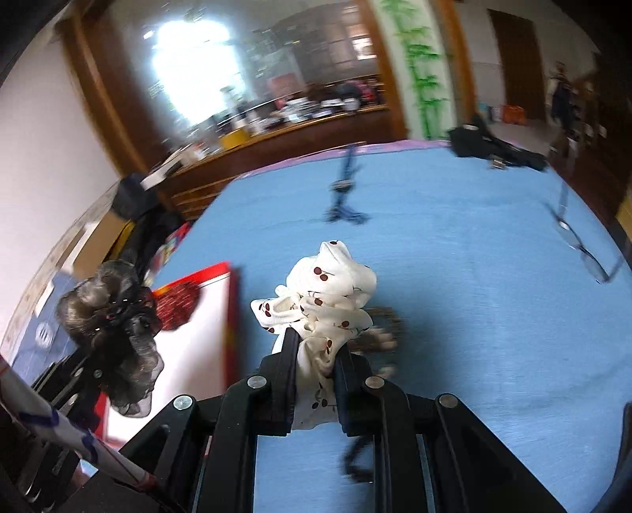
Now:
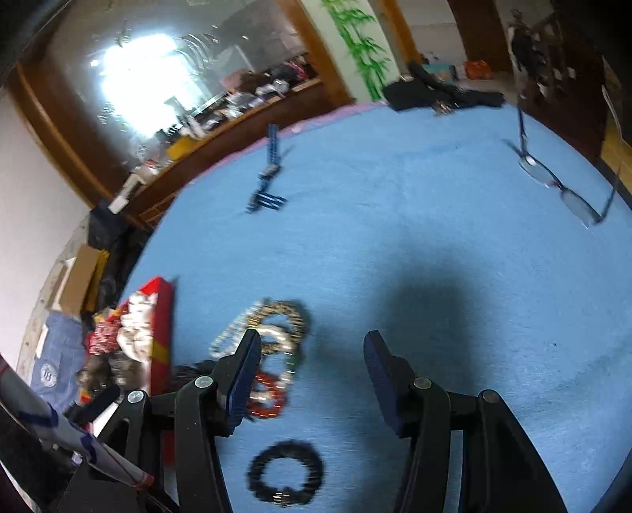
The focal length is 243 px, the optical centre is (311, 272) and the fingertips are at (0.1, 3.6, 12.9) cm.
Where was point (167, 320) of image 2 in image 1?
[234, 306]
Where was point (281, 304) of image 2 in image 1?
[381, 309]
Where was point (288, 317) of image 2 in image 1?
[389, 321]
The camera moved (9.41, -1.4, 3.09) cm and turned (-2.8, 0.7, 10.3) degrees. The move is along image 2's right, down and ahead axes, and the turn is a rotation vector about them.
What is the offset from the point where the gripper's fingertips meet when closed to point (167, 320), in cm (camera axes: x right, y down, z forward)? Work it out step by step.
In image 1: (234, 306)
Lens distortion: too large to triangulate
Estimated depth ≈ 28.2 cm
Right of the camera ≈ -19.5 cm
Down from the camera ≈ 6.4 cm
From the fingertips = (right, down, depth) - fingertips = (-19.5, 6.4, 28.2) - (0.1, 3.6, 12.9) = (-19.6, 2.8, 15.3) cm
Between the fingers? no
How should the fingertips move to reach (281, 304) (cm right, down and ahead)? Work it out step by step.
In image 1: (381, 309)
Lens distortion: small
With the camera's turn undone = (381, 309) rotated by (2.8, -0.7, -10.3) degrees = (382, 284)
Parallax in x = 382 - 281 = 101 px
Pixels from centre = 382 - 311 = 71 px
Depth = (focal length · move right - pixels from centre · move ahead) / parallax = (243 · 9.41 - 71 · 3.09) / 101 = (2286.63 - 219.39) / 101 = 2067.24 / 101 = 20.5 cm
Right of the camera = (x - centre x) · depth / focal length = (281 - 311) · 20.5 / 243 = -2.5 cm
Down from the camera = (y - centre y) · depth / focal length = (304 - 272) · 20.5 / 243 = 2.7 cm
From the fingertips = (right, down, depth) - fingertips = (-2.5, 2.7, 20.5) - (0.1, 3.6, 12.9) = (-2.6, -0.9, 7.6) cm
Between the fingers? no
